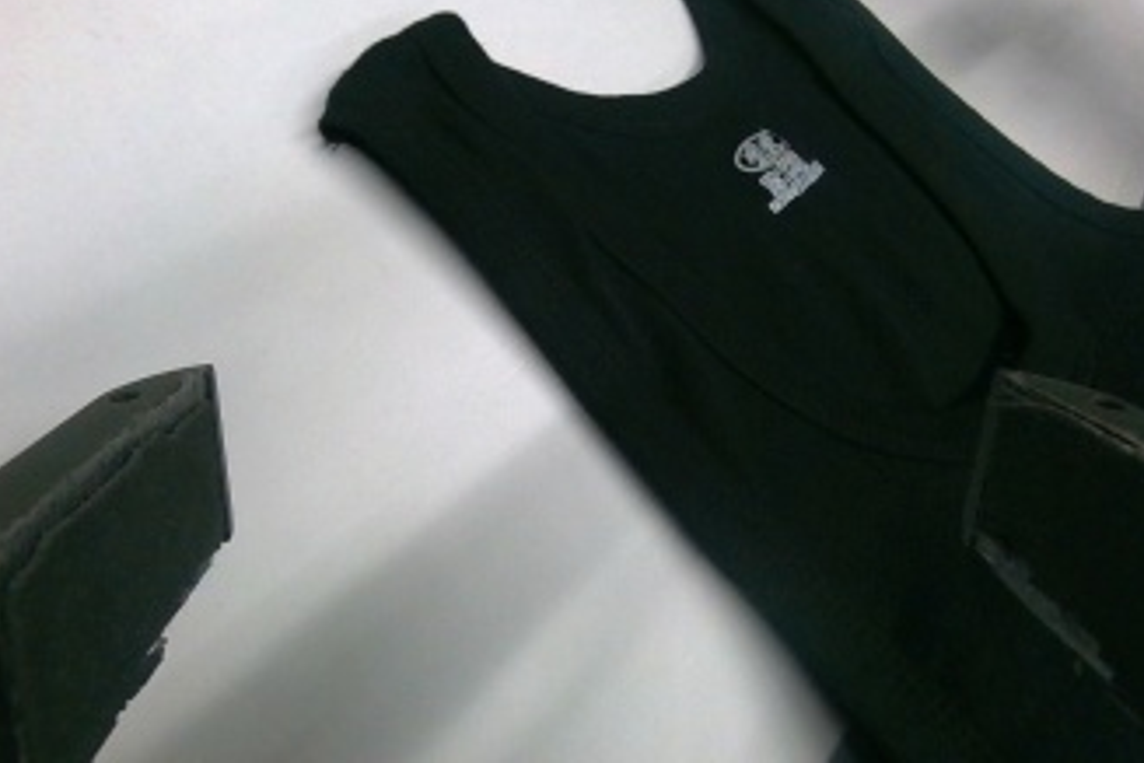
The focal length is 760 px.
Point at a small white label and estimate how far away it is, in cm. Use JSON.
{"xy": [778, 173], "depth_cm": 22.4}
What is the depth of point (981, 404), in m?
0.202
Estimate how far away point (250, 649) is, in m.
0.124
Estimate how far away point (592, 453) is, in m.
0.161
